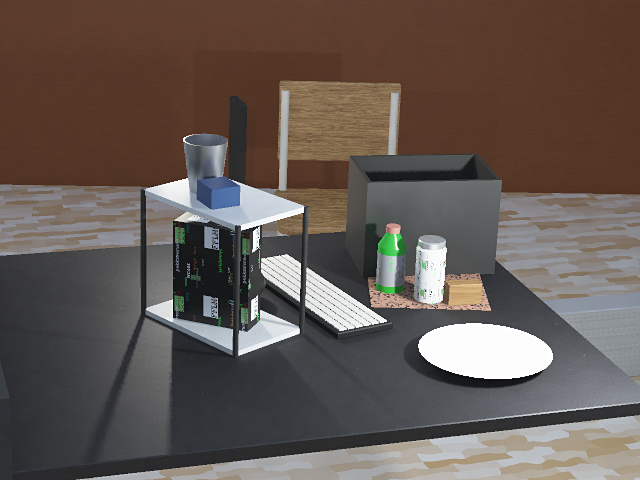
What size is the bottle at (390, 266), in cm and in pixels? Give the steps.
True size ≈ 15.0 cm
Edge pixels: (389, 293), (393, 224)
Size in pixels = sqrt((393 - 389)^2 + (293 - 224)^2) = 69 px
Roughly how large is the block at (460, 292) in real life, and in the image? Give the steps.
True size ≈ 7.8 cm
Edge pixels: (445, 293), (481, 291)
Size in pixels = sqrt((481 - 445)^2 + (293 - 291)^2) = 36 px
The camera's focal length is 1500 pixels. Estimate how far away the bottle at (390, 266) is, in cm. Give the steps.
Depth = focal length * true size / size in pixels = 1500 * 15.0 / 69 = 326.1 cm
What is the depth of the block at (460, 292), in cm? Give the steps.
Depth = focal length * true size / size in pixels = 1500 * 7.8 / 36 = 325.0 cm
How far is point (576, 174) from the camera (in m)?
6.859
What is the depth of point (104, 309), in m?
3.084
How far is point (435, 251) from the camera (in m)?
3.124
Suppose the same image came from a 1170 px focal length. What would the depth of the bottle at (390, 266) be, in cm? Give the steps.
Depth = focal length * true size / size in pixels = 1170 * 15.0 / 69 = 254.3 cm
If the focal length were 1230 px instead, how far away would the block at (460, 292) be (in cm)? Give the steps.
Depth = focal length * true size / size in pixels = 1230 * 7.8 / 36 = 266.5 cm
